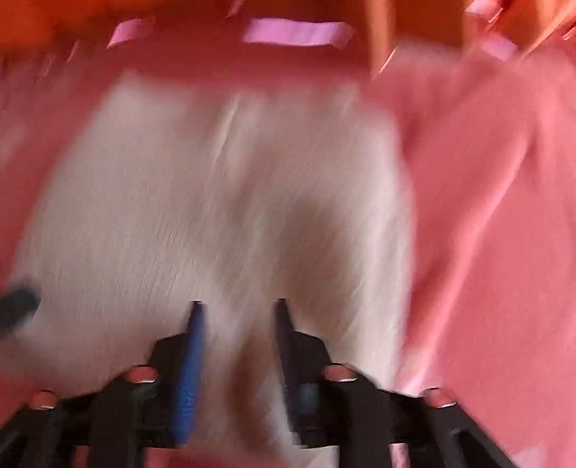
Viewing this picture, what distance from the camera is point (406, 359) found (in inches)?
6.88

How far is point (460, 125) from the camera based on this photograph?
10.22 inches

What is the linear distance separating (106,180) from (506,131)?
0.35m

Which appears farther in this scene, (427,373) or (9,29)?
(9,29)

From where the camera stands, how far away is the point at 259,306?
0.18 m

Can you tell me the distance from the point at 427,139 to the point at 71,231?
29.4 centimetres

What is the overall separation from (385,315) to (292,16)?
1.178 feet

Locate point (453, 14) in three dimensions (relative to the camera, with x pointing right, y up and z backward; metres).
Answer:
(0.189, 0.229, -0.262)

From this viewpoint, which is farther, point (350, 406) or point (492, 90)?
point (492, 90)

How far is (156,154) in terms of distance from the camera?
0.23m

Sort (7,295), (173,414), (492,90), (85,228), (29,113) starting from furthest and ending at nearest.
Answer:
(29,113), (492,90), (85,228), (7,295), (173,414)

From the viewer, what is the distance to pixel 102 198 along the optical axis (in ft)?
0.69

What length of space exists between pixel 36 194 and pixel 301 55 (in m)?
0.34

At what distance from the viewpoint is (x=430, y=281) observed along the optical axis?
199mm

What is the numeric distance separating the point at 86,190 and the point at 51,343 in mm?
120

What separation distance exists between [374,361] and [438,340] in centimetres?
5.0

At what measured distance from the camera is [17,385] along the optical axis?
0.17 m

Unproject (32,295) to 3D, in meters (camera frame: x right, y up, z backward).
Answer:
(-0.167, -0.044, -0.168)

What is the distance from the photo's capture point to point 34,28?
354mm

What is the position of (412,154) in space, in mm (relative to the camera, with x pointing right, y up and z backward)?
(104, 64, -254)

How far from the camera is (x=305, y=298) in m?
0.18

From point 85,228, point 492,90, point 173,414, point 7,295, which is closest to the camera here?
point 173,414

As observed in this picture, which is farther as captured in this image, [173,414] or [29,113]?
[29,113]
